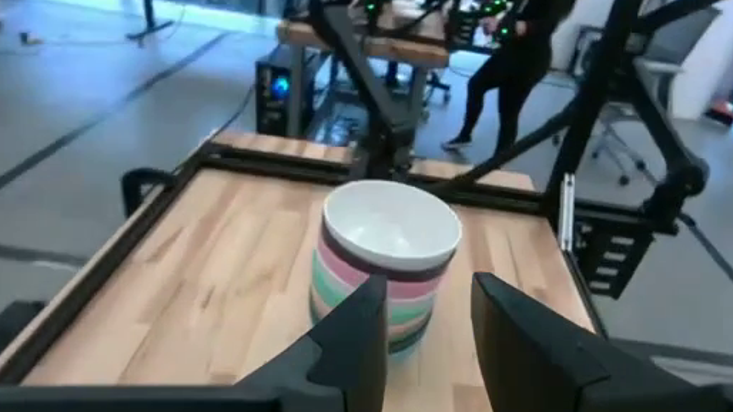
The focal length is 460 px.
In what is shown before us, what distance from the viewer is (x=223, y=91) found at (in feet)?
11.98

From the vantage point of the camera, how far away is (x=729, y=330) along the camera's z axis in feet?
6.55

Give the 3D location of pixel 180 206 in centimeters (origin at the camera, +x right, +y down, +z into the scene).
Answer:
(-33.5, 0.0, 84.6)

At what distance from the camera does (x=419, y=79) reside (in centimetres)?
223.3

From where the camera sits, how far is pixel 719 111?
4.65 metres

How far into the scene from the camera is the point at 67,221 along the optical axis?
2.12m

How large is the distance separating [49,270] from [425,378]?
6.017ft

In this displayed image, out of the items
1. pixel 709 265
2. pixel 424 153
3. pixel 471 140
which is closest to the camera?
pixel 709 265

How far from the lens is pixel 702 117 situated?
4.75 metres

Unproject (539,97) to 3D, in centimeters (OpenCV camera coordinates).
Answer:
(170.1, -106.3, 447.3)

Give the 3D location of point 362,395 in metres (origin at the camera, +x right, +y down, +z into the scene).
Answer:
(0.000, 0.028, 0.067)

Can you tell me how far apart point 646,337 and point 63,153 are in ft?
10.12

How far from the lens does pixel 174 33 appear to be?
189.64 inches

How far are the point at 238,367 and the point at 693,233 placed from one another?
119.89 inches

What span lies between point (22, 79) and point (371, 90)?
11.790 feet

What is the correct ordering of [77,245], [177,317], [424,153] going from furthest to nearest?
[424,153] > [77,245] > [177,317]

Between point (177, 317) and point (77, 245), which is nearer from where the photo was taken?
point (177, 317)

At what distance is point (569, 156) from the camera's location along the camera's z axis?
2.891 feet

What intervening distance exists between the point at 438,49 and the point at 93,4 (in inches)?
187.11

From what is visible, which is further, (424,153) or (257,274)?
(424,153)

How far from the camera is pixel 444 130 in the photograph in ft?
11.59

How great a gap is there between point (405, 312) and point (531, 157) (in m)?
3.12

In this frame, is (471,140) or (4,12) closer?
(471,140)
